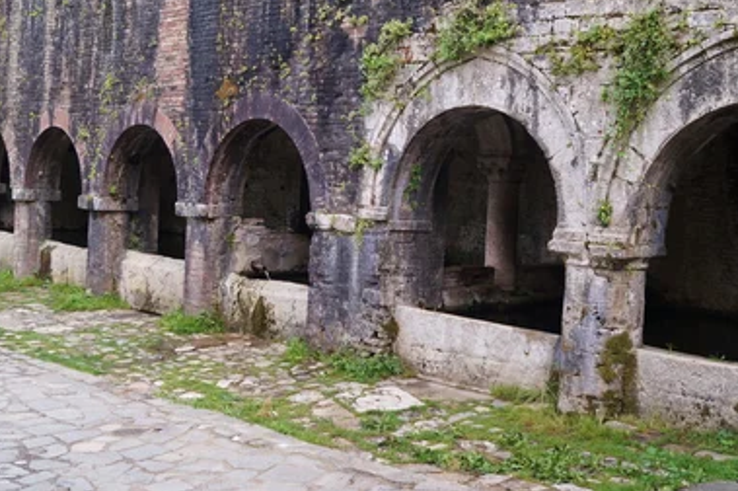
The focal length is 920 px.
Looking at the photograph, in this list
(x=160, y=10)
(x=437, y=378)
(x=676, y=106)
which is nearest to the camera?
(x=676, y=106)

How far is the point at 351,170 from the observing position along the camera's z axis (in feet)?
30.6

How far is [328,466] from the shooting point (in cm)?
606

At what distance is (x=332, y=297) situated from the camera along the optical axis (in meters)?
9.57

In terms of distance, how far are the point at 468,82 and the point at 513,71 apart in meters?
0.52

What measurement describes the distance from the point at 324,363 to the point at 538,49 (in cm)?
381

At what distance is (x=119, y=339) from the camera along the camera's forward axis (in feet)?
34.8

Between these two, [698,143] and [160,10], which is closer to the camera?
[698,143]

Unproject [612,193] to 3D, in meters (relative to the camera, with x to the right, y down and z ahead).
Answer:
(1.90, -0.40, 7.07)

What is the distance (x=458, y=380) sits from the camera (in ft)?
27.8

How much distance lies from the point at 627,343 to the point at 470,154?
7751 millimetres

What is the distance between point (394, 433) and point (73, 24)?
9331mm

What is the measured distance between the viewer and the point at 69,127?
541 inches

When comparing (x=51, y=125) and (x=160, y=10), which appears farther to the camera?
(x=51, y=125)

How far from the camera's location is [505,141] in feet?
37.9

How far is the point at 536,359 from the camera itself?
7790 millimetres

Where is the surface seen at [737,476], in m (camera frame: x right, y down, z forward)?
(2.22, 1.40, 5.48)

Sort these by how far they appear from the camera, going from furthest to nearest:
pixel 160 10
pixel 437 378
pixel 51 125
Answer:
pixel 51 125 → pixel 160 10 → pixel 437 378

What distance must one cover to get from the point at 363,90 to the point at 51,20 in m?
7.13

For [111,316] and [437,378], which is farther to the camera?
[111,316]

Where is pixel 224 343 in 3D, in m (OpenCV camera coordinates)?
(-1.58, 1.08, 10.44)

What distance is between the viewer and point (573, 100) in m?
7.34

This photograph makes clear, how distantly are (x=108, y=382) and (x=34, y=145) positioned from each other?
7208 millimetres
